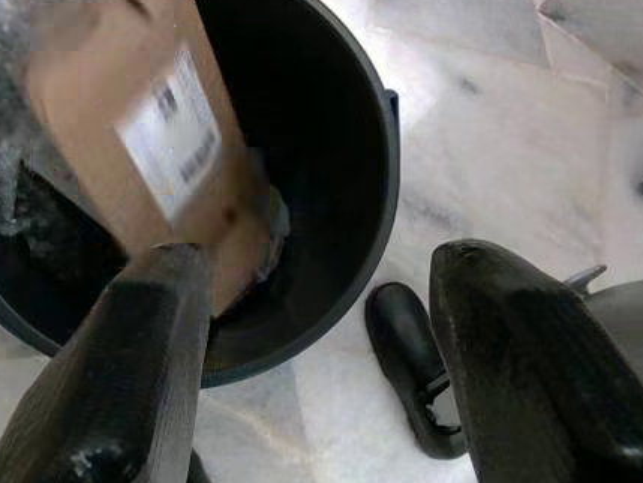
How far from the camera would you say point <293, 228> is? I need it in centimetres. Number only. Answer: 60.6
How far from the camera would you say point <441, 104> is? I need it in centimetres. Number only. Answer: 74.4
How far from the camera would you say point <192, 93> is? I need it in centimetres. Number only. Answer: 44.5
How far from the camera would you say point <26, 251> is? I need it in centimetres. Number only. Answer: 43.4
How far from the camera would you say point <592, 51> is? I need it in centimetres. Number only. Answer: 80.3
How far from the camera would you say point <453, 263> is? I need it in centimetres. Number only. Answer: 9.5
